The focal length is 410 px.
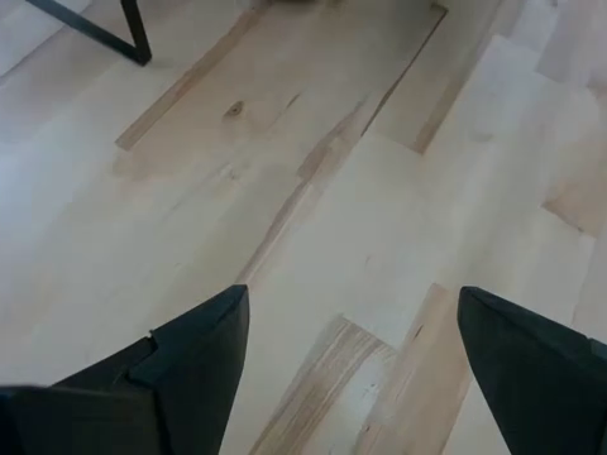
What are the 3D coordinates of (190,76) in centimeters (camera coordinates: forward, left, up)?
(30.4, 8.3, 11.1)

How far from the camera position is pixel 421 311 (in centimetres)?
24.7

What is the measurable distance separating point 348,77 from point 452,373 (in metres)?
0.223

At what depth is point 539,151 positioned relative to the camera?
0.306 m

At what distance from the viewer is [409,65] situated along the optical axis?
328mm

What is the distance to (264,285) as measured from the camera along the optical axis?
242 millimetres

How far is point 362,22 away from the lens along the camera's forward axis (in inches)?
13.54

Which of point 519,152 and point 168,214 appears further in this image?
point 519,152

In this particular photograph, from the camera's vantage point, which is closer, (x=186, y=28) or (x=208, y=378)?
(x=208, y=378)

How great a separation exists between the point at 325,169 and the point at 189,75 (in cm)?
12.6

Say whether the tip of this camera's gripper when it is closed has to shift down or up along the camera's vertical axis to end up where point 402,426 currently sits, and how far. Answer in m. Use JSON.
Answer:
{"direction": "down", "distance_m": 0.089}

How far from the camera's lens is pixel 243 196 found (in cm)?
26.5

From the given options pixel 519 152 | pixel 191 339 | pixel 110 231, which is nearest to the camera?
pixel 191 339

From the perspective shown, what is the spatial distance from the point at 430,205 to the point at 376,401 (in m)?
0.132

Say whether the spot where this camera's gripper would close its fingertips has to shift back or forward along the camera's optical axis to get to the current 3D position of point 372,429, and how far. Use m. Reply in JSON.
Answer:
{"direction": "forward", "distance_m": 0.109}

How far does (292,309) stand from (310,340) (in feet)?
0.068

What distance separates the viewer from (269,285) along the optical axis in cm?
24.2

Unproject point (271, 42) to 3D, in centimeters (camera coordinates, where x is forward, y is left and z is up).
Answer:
(32.8, 2.5, 14.8)

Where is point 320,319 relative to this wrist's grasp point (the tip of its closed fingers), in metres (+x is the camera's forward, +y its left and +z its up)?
(0.129, 0.004, -0.033)

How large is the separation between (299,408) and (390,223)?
0.127 m

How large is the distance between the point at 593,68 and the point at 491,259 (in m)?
0.227

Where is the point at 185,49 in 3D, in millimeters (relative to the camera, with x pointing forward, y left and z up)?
(315, 90, 136)

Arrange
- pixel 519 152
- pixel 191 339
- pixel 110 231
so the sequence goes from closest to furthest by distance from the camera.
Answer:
pixel 191 339
pixel 110 231
pixel 519 152

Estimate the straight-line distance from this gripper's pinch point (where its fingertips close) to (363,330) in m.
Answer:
0.137

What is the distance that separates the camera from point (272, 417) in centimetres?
21.3

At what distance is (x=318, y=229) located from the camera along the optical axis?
0.855 ft
